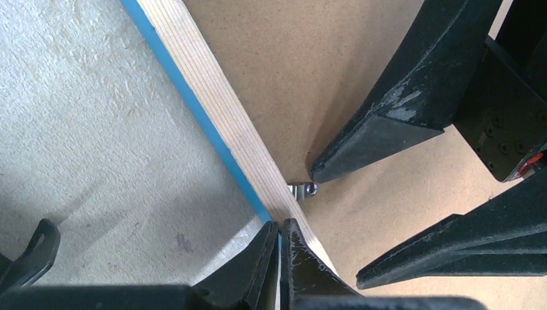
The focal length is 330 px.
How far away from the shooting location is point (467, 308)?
0.030 meters

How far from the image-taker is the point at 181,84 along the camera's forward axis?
140mm

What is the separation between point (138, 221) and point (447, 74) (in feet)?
0.452

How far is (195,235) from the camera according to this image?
151 millimetres

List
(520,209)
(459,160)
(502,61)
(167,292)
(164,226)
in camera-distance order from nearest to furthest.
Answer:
(167,292), (520,209), (502,61), (164,226), (459,160)

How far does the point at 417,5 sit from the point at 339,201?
0.394ft

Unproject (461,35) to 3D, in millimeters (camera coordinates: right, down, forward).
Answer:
(66, -42, 114)

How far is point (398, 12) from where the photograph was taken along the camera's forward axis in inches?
7.14

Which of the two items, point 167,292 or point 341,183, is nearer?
point 167,292

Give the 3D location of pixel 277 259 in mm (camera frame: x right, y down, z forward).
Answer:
(1, 30, 96)

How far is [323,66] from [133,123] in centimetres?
8.9

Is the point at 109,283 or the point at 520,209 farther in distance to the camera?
the point at 109,283

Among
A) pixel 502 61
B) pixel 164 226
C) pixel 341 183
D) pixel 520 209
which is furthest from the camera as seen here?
pixel 341 183

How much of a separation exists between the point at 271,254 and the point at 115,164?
7.5 centimetres

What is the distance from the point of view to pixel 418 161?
20.1cm

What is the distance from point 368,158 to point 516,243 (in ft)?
0.230

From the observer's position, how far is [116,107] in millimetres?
133

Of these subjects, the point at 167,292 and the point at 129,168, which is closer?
the point at 167,292

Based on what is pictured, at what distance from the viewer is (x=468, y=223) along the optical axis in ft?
0.323

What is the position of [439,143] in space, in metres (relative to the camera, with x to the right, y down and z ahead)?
(0.109, -0.008, 0.210)

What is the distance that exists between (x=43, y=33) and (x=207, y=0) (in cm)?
5.8

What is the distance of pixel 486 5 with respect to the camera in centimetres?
10.7

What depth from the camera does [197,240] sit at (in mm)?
151
